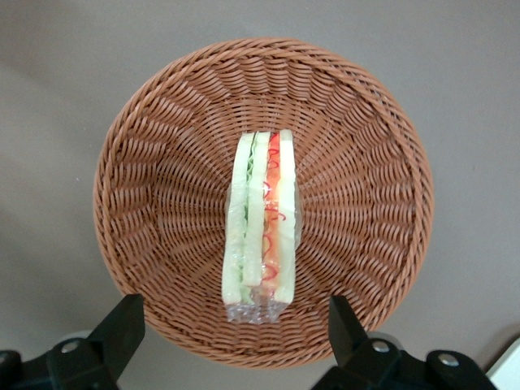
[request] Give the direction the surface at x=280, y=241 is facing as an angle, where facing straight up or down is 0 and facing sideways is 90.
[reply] About 41°.
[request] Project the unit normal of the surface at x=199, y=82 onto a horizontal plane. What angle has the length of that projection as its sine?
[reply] About 63°.
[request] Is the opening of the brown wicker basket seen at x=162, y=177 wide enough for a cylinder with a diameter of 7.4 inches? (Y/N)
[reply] Y.
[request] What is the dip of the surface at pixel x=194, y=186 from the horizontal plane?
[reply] About 3°.
